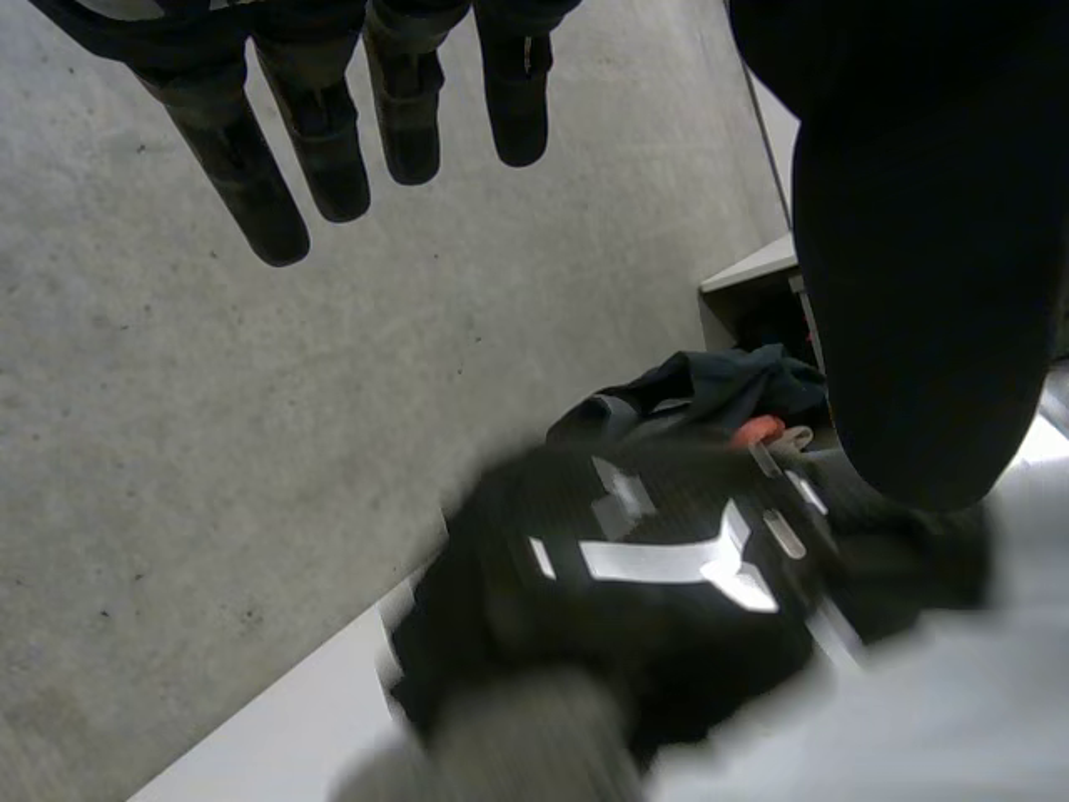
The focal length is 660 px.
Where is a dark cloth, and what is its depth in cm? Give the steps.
Location: (714, 391)
Edge pixels: (681, 353), (687, 424)
Size in the image = sqrt((687 - 681)**2 + (424 - 353)**2) = 71 px
Real size ~ 6.4 cm
Depth = focal length * real size / size in the image = 660 * 6.4 / 71 = 59.5 cm
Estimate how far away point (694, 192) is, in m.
1.845
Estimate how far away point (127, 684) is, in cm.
58.2
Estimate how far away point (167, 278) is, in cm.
67.1
